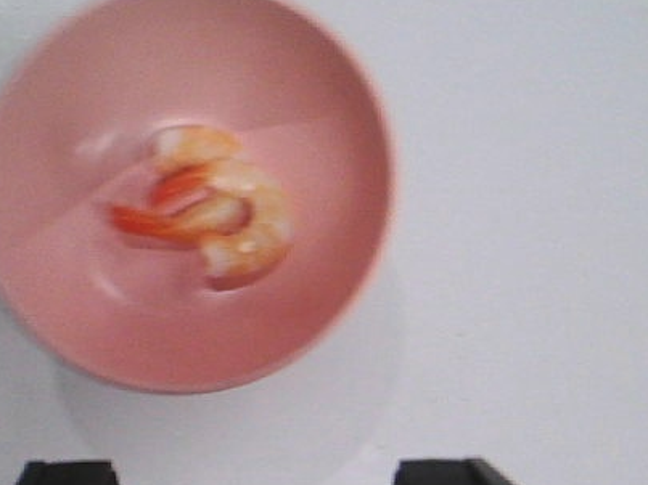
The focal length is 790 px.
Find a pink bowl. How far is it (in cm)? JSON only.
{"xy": [172, 52], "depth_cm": 28.5}
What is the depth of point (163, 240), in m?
0.300
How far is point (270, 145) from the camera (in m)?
0.300
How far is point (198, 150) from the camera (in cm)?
30.0
